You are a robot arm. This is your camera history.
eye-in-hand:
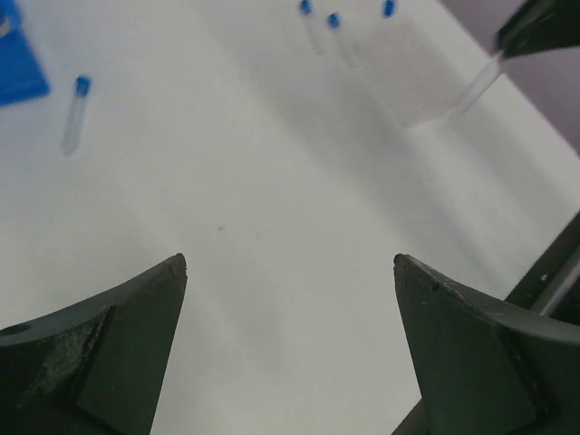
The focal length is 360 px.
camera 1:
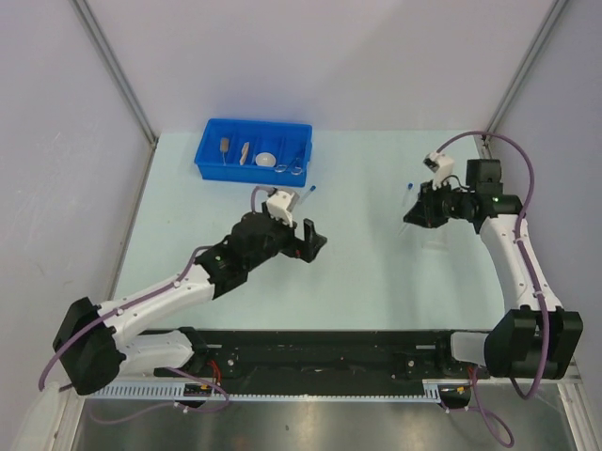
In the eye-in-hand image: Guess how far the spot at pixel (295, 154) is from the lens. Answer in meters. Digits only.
0.396

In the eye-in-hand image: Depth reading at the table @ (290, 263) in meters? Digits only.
0.351

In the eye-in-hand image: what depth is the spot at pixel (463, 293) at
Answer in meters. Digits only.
0.098

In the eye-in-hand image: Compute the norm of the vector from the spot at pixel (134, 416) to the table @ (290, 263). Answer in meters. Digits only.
0.255

